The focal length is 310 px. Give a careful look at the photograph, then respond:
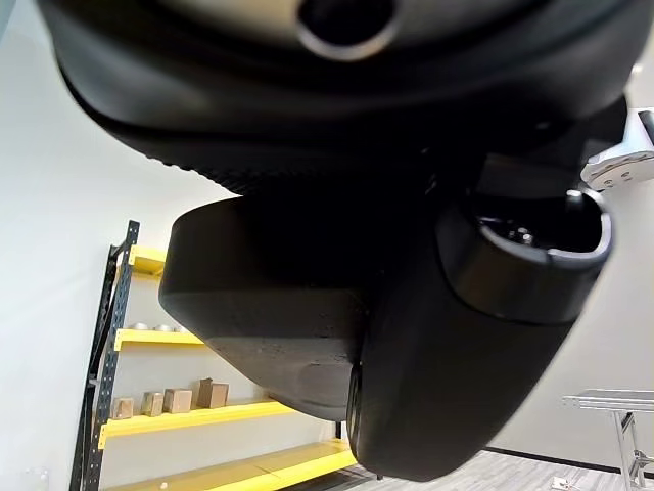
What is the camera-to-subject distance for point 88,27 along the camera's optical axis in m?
0.045

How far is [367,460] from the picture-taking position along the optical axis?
10.7 cm

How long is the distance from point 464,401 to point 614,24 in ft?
0.242

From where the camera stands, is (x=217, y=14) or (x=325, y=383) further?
(x=325, y=383)

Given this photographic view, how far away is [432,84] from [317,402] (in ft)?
0.503

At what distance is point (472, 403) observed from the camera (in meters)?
0.073

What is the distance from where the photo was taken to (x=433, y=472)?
10.4 centimetres

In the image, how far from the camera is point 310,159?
0.060m

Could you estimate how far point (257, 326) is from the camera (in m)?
0.106

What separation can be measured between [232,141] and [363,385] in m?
0.074

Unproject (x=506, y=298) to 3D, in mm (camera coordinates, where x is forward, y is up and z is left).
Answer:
(55, -6, -30)

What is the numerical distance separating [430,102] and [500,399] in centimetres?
6.6

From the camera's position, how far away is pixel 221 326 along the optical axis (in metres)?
0.110

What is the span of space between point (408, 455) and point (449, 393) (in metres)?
0.038

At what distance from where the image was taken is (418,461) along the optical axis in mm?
99

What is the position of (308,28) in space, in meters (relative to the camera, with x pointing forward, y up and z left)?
(0.046, 0.035, 0.005)

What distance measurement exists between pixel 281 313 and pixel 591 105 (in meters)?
0.088

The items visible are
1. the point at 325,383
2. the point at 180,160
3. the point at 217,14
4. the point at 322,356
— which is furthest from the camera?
the point at 325,383

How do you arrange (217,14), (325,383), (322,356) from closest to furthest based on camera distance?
1. (217,14)
2. (322,356)
3. (325,383)

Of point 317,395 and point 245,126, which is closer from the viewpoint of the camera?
point 245,126

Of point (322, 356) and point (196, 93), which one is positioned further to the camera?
point (322, 356)

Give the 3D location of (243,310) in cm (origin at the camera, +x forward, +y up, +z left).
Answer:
(10.1, -1.6, 3.1)

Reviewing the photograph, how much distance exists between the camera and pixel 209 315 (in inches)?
4.19
